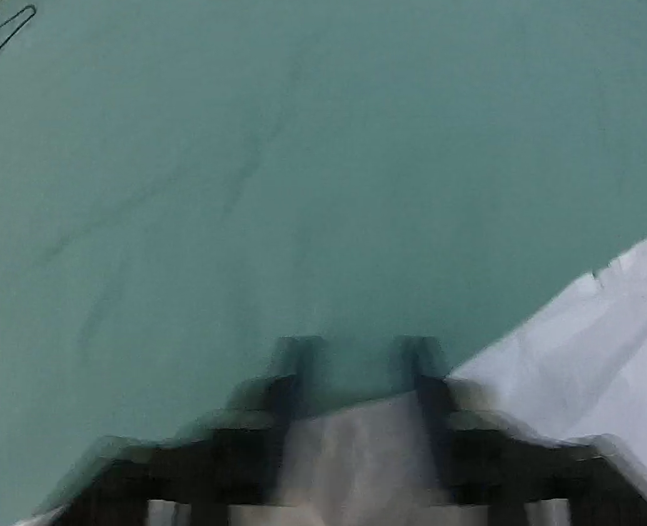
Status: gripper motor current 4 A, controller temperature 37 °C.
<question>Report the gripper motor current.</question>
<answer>The gripper motor current is 4 A.</answer>
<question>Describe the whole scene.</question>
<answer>A dark two-fingered gripper, blurred by motion, reaches in from the bottom edge over a plain green surface with faint creases. A crumpled white sheet-like material lies along the lower right and bottom. A thin, dark looped wire pokes into view at the upper left.</answer>
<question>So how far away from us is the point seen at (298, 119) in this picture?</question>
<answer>0.181 m</answer>
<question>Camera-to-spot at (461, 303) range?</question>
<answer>0.135 m</answer>
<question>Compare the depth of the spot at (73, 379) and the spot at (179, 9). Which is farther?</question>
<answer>The spot at (179, 9)</answer>
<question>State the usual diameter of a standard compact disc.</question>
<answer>About 12 centimetres</answer>
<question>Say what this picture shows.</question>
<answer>A blurry black gripper is held over a green surface with wrinkled white material near the bottom and right.</answer>
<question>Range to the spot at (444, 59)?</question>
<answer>0.190 m</answer>
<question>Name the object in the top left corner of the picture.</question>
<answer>Looks like a paper clip's end</answer>
